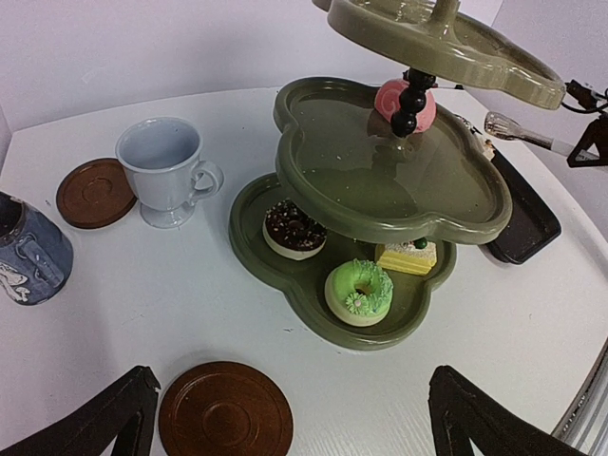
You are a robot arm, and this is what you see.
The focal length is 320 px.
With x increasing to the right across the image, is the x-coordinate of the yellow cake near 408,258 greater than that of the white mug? Yes
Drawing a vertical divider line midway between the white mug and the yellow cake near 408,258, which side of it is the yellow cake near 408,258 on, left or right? Right
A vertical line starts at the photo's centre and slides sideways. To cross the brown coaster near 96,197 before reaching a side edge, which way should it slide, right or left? Left
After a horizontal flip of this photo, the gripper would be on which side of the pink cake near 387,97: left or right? Right
